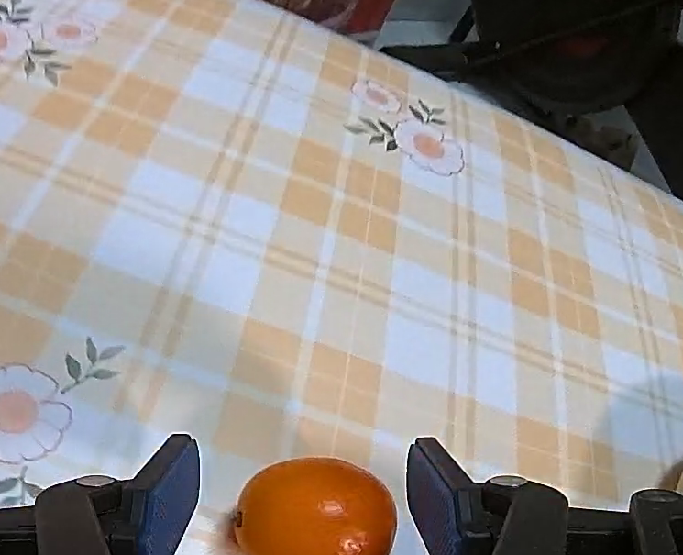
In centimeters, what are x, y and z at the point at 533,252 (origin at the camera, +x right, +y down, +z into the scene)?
(8.9, -1.2, 30.9)

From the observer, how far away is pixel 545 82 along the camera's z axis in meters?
1.307

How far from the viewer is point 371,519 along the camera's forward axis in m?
0.158

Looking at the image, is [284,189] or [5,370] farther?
[284,189]

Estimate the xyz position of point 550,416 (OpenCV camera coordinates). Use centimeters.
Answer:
(8.0, 5.2, 25.0)

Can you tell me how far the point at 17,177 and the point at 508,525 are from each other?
20.2 centimetres

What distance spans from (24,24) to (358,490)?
249 mm

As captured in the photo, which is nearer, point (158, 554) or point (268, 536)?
point (158, 554)

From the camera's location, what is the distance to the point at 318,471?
165 millimetres

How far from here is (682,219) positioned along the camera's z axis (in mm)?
405

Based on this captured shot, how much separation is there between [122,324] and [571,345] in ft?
0.597

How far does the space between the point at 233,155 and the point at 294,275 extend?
62mm

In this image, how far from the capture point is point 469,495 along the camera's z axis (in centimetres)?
10.8

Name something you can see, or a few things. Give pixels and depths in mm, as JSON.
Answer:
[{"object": "kumquat", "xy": [316, 523], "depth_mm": 154}]

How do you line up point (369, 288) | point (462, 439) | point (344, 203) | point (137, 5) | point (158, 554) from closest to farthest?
point (158, 554)
point (462, 439)
point (369, 288)
point (344, 203)
point (137, 5)

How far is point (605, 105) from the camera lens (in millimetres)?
1227

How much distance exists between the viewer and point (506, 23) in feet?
4.344

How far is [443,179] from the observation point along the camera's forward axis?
316 millimetres
